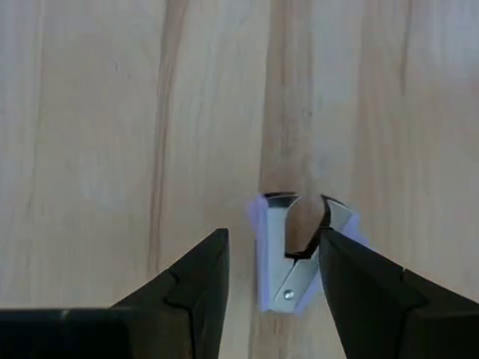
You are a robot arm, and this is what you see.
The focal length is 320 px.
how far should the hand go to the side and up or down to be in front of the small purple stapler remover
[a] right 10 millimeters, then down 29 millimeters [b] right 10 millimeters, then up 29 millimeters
a
